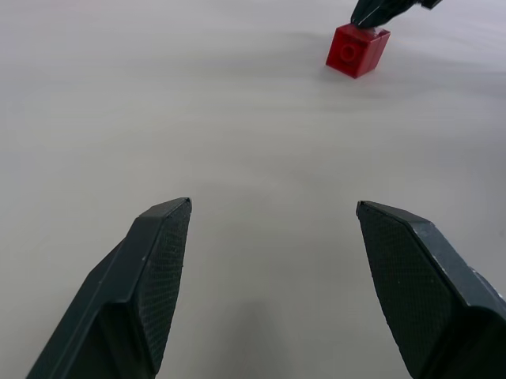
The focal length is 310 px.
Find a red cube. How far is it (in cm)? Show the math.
Pixel: (357, 47)
Endpoints: (333, 41), (379, 57)
Span in pixels = sqrt((379 - 333)**2 + (57 - 41)**2) = 49 px
True span ~ 4.1 cm
Depth = focal length * true span / span in pixels = 310 * 4.1 / 49 = 25.9 cm
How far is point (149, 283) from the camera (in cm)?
6.3
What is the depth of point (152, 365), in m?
0.07
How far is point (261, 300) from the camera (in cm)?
11.3
